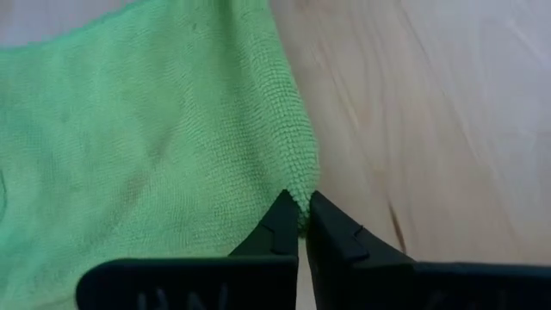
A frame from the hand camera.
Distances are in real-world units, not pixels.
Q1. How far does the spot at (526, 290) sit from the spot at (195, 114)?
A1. 14.1 centimetres

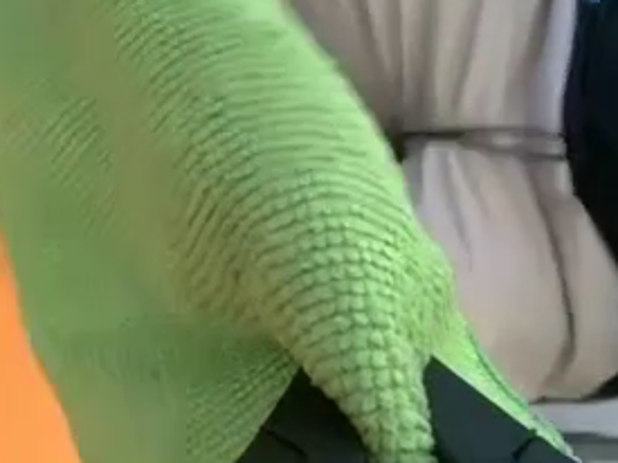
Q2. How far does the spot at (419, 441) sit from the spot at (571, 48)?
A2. 67.5 centimetres

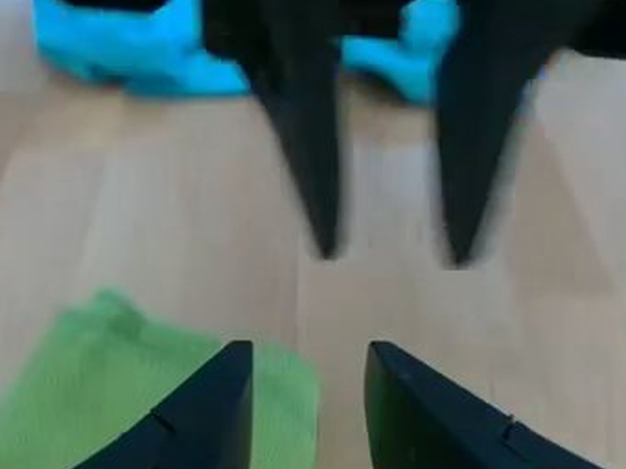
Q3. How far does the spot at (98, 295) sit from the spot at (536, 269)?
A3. 19.0 centimetres

